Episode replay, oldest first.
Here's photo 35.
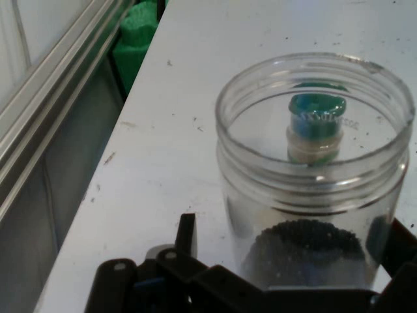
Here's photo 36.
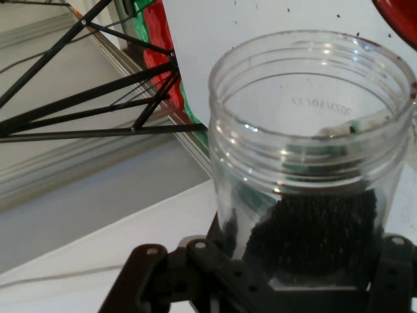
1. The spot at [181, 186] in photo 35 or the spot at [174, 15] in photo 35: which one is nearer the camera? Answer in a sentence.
The spot at [181, 186] in photo 35 sits closer.
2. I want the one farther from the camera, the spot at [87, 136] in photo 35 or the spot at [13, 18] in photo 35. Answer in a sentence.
The spot at [87, 136] in photo 35 is further.
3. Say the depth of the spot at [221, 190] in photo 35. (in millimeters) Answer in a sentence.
Its depth is about 350 mm.
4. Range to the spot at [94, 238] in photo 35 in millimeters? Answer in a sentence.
It's 333 mm away.
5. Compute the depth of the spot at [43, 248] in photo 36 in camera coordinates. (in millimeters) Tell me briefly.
Close to 859 mm.
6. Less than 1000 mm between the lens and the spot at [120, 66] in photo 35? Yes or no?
Yes.
